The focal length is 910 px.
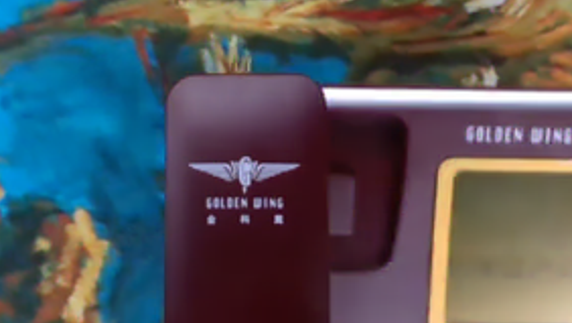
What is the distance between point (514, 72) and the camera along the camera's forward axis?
0.392 metres

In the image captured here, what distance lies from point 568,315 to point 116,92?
197 millimetres

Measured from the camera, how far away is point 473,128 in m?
0.323

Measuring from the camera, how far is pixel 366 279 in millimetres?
334

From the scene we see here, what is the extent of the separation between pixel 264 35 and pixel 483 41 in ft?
0.306

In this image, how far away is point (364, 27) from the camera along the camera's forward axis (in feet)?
1.262

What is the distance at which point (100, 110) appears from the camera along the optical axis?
1.244ft

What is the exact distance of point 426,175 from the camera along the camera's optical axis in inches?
12.86

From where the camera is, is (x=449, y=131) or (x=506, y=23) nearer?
(x=449, y=131)

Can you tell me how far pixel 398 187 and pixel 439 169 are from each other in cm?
1.6

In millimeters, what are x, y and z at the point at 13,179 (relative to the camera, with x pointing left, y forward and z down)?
(113, 377, 8)

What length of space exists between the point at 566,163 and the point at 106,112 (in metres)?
0.183

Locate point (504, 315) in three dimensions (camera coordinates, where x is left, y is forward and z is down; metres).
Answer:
(-0.079, 0.339, 0.056)

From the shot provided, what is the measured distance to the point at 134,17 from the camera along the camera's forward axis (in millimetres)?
381

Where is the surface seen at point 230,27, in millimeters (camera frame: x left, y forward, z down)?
(23, 383, -56)

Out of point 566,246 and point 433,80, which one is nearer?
point 566,246

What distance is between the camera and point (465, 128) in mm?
323

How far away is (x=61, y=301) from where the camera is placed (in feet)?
1.241

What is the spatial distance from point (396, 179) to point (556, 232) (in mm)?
61

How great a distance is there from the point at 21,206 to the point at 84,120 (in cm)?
4.4
